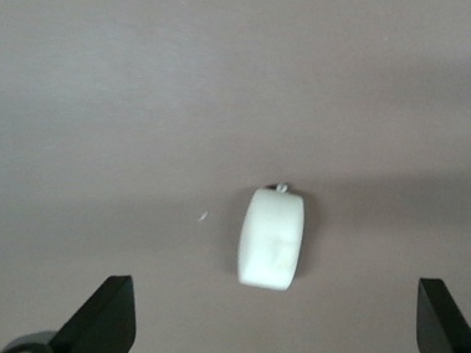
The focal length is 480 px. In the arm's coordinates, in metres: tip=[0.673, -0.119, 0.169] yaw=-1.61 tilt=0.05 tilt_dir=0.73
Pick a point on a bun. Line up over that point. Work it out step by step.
Bun: at (272, 241)
Where the gripper would land: (297, 210)
Offset right in the picture ≈ -0.016 m
Offset up in the picture ≈ -0.019 m
Picture right, in the arm's axes = (cos(yaw), sin(yaw)) = (cos(-1.61), sin(-1.61)) = (-0.039, -0.999)
Picture up, in the arm's axes = (-sin(yaw), cos(yaw)) = (0.999, -0.039)
Move = offset right × picture right + offset up × picture up = -0.016 × (-0.039, -0.999) + (-0.019) × (0.999, -0.039) = (-0.018, 0.017) m
Goal = tip + move = (0.673, -0.119) + (-0.018, 0.017) = (0.655, -0.102) m
Length of the move = √((-0.018)² + 0.017²) = 0.025 m
Lined up before moving (within 0.02 m)? 0.025 ≥ 0.02, so no
